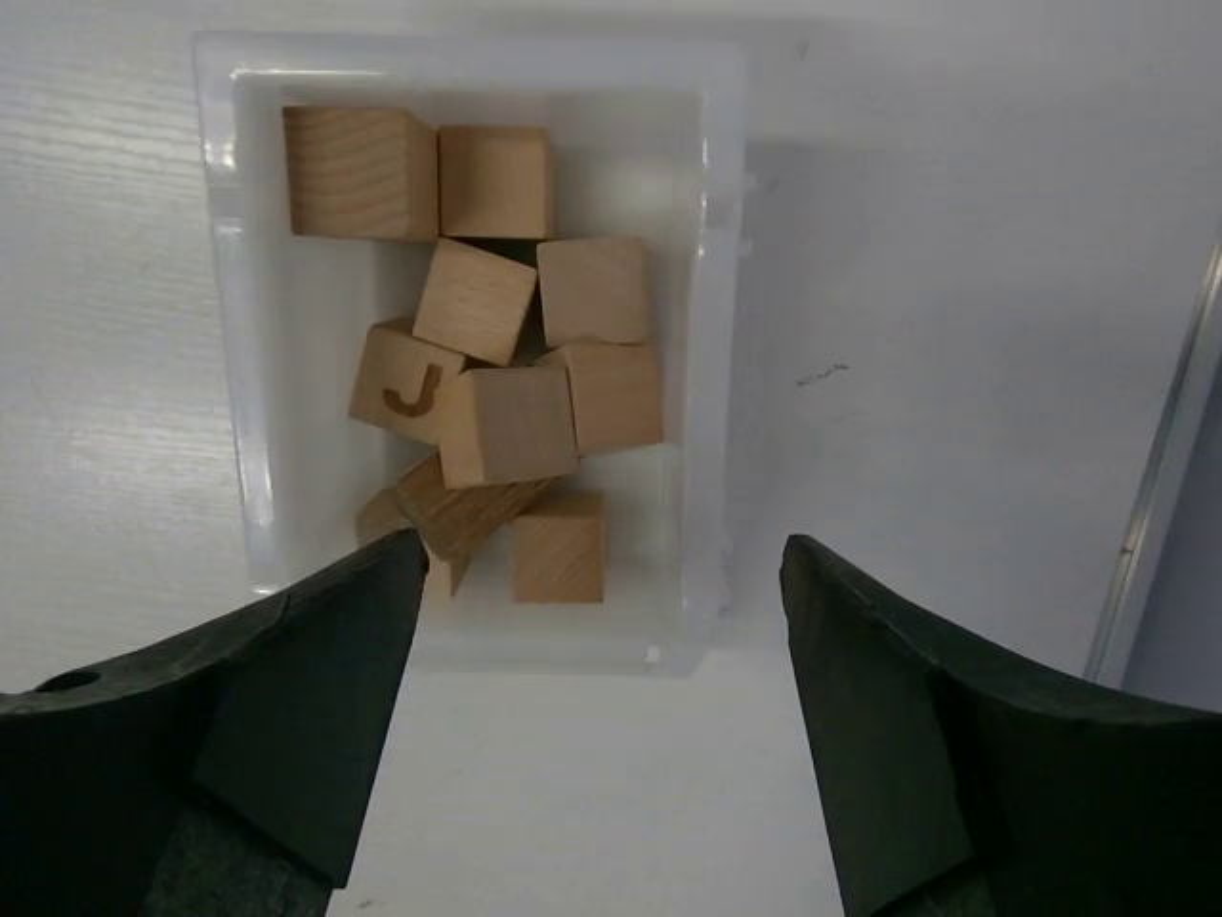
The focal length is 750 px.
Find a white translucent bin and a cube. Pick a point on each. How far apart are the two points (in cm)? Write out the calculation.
White translucent bin: pixel (642, 115), depth ≈ 19.9 cm
Cube: pixel (363, 163), depth ≈ 18.3 cm
Difference in the image plane ≈ 7.1 cm
Depth difference = 19.9 - 18.3 = 1.6 cm
Total distance = sqrt(difference in the image plane^2 + depth difference^2) = sqrt(7.1^2 + 1.6^2) = 7.3 cm
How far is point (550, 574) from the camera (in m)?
0.237
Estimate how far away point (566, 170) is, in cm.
24.0
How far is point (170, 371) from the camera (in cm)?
25.5
